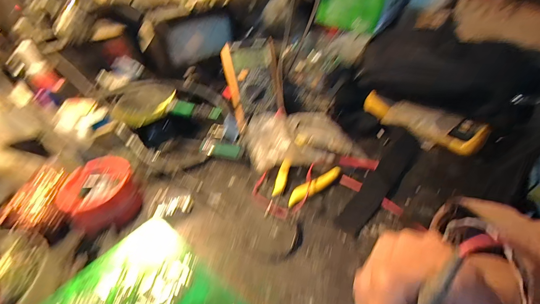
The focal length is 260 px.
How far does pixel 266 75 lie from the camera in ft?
1.53

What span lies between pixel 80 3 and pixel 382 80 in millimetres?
490

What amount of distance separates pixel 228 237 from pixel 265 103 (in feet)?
0.79

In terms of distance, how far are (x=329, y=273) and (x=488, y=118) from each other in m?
0.34

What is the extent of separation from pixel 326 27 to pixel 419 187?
1.179ft

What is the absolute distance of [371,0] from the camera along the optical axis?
48.4 cm

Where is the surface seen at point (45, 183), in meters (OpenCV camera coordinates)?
(-0.276, 0.038, 0.325)

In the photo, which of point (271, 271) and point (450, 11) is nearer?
point (271, 271)

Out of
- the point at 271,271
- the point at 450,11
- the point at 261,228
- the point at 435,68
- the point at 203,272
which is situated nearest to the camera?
the point at 203,272

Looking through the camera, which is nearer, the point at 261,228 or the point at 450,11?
the point at 261,228

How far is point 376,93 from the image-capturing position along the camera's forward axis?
0.46 m

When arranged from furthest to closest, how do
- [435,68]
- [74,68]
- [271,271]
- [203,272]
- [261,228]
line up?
[74,68]
[435,68]
[261,228]
[271,271]
[203,272]

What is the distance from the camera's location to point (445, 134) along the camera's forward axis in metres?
0.41

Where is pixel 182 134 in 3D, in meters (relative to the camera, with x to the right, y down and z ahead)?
(-0.165, -0.033, 0.500)

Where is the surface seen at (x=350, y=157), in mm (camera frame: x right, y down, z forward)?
(119, 8, 390)

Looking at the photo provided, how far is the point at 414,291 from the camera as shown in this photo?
0.15m

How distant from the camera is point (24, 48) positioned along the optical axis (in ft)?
1.32

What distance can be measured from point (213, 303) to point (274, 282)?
7.4 cm

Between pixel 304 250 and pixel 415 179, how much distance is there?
0.673 feet

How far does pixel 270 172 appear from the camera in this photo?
1.257 ft

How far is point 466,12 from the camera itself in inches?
18.18

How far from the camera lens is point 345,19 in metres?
0.51

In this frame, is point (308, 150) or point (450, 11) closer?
point (308, 150)
